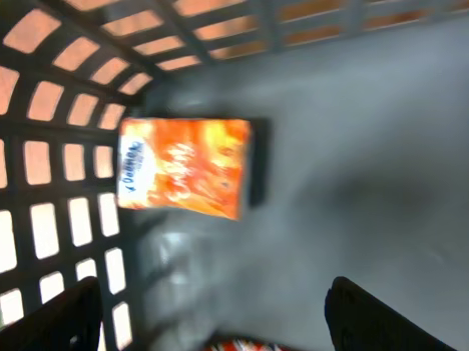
**Find the distance between the orange pack at <182, 155> and the camera.**
176 millimetres

**I'm curious how wide the orange pack at <182, 155> is.**
47 millimetres

**Please estimate the real-world length of the orange pack at <182, 155>, taking its longest visible dimension.**
72 millimetres

